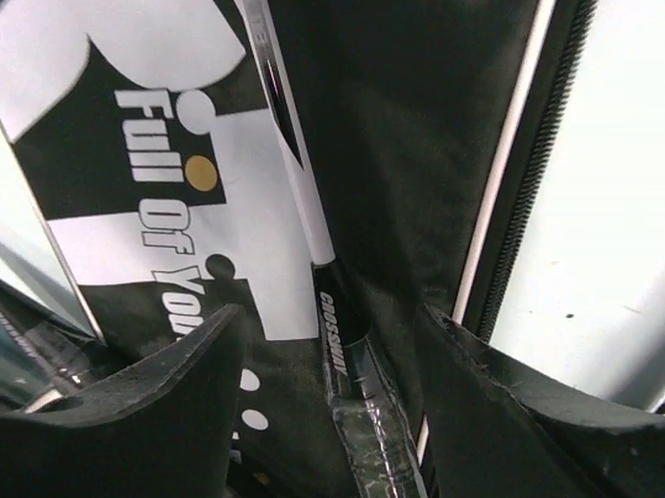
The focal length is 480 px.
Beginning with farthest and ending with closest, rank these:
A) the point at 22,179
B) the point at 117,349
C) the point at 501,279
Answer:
the point at 117,349 → the point at 22,179 → the point at 501,279

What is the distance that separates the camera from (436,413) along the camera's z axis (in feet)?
0.36

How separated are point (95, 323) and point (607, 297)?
0.662 ft

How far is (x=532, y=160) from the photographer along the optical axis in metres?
0.14

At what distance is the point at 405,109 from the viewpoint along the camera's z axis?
0.449 feet

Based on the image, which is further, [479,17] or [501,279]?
[501,279]

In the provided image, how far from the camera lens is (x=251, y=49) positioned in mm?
140

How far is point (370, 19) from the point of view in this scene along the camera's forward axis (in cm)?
12.9

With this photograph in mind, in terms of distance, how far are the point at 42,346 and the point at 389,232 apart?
15.5 cm

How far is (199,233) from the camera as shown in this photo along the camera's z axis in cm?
17.4

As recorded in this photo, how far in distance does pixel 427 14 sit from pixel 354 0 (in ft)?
0.06

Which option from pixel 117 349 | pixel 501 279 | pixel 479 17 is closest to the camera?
pixel 479 17

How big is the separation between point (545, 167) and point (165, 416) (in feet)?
0.40

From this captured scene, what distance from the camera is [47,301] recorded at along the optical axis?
0.21 metres

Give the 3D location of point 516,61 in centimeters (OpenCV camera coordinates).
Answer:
(4.8, -4.9, 12.5)

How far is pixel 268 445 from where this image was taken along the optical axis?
0.711ft

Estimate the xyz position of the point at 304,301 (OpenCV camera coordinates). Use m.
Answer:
(-0.010, 0.019, 0.176)

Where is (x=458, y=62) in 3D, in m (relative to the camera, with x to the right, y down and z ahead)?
(0.033, -0.049, 0.128)

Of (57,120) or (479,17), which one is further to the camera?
(57,120)

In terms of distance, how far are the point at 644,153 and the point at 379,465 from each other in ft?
0.45

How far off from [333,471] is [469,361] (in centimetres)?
14.5

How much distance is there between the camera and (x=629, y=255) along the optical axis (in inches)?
5.75

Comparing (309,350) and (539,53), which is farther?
(309,350)
